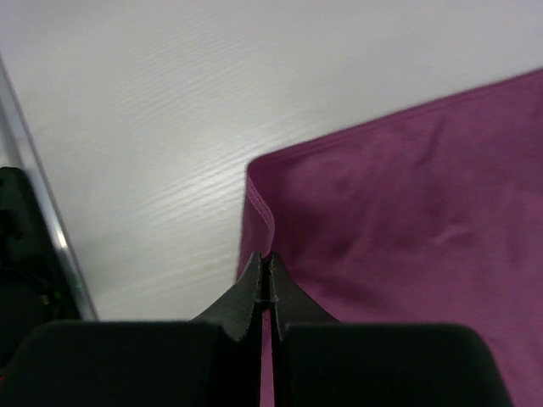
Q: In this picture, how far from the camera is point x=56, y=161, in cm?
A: 23.7 cm
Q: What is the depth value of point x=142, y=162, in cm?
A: 22.8 cm
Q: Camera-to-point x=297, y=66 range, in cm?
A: 21.0 cm
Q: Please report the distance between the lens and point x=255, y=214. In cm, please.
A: 22.1 cm
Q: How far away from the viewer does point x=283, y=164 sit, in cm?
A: 21.6 cm
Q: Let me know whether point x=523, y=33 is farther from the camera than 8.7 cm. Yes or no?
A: Yes
